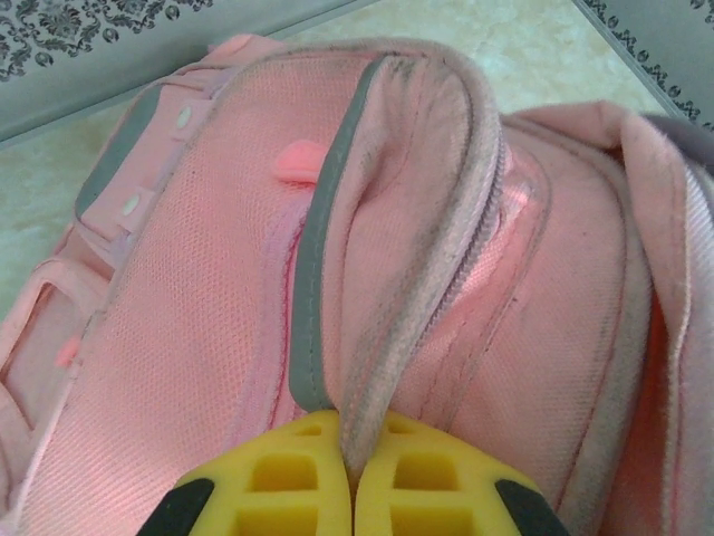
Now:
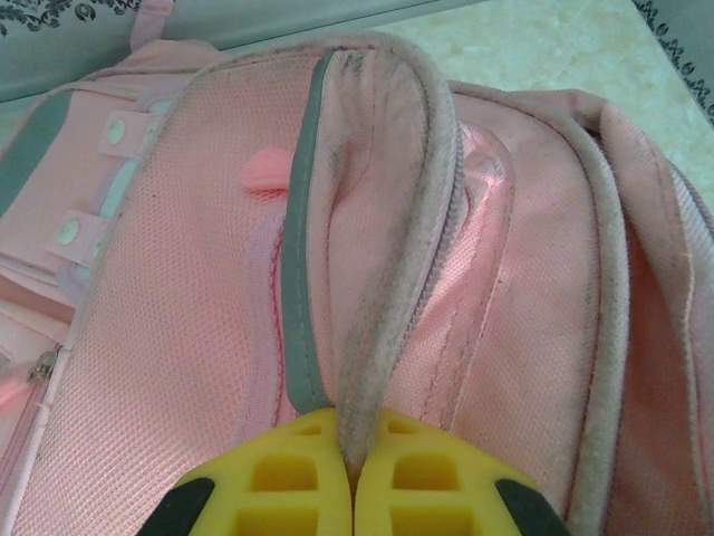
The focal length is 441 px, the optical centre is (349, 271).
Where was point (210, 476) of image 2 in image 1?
on the gripper
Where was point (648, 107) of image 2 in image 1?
[569, 63]
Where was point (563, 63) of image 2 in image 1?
[482, 35]
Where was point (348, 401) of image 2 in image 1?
moved
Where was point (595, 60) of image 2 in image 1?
[512, 28]
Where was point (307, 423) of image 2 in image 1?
on the gripper
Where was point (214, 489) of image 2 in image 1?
on the gripper
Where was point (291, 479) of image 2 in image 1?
on the gripper
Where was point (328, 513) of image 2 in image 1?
on the gripper
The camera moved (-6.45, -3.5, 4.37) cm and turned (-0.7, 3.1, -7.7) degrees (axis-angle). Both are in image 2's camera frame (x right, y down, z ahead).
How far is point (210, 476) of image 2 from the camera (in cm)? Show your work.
Match in image 1: it moves with the camera, so can't triangulate
Estimated depth ~ 6.5 cm
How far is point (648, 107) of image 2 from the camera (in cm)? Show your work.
Match in image 1: (569, 63)
Lens distortion: small
With the camera's turn undone = (569, 63) rotated by (0.7, -3.1, 7.7) degrees = (566, 91)
Parallax in x = 566 - 648 = -82 px
Pixels from centre = 566 - 349 = 217 px
Depth = (focal length * move right - pixels from centre * move ahead) / parallax = (441 * (-6.45) - 217 * 4.37) / (-82) = (-2844.45 - 948.29) / (-82) = -3792.74 / (-82) = 46.3 cm
